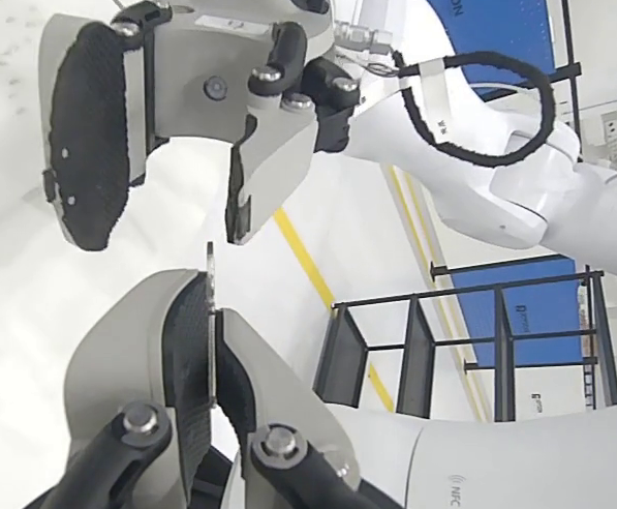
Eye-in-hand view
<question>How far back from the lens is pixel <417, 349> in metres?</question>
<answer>2.22m.</answer>
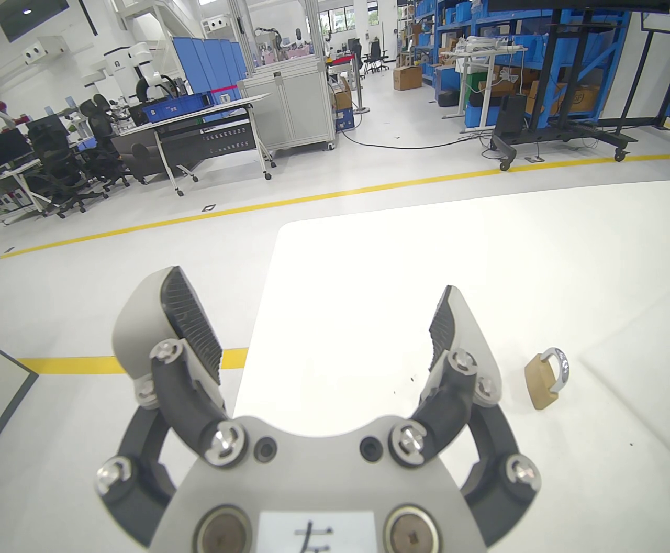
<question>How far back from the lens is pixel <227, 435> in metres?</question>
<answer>0.06m.</answer>
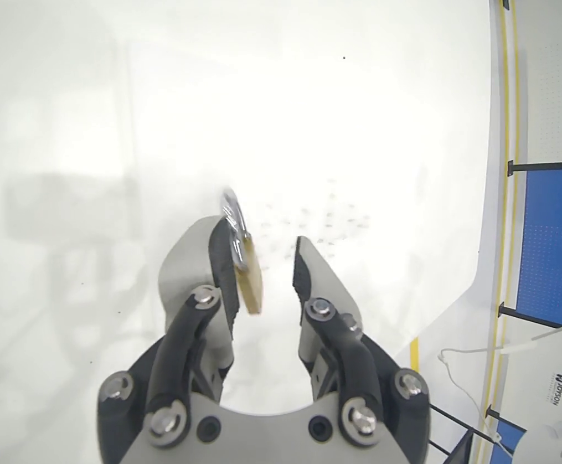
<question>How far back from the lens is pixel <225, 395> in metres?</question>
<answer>0.21m.</answer>
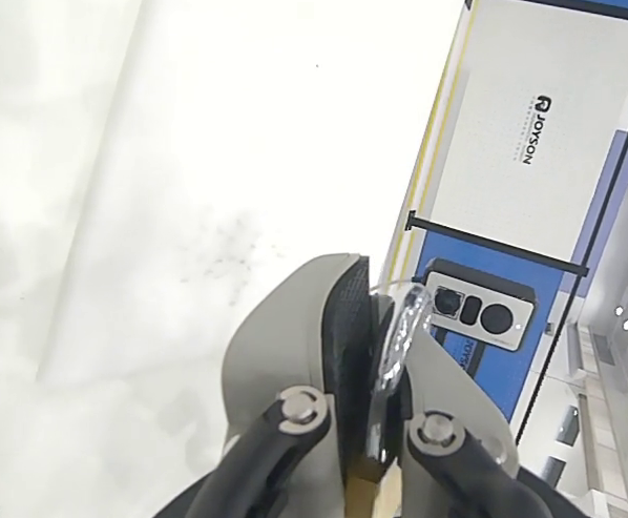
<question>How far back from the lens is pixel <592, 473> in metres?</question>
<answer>5.47m.</answer>
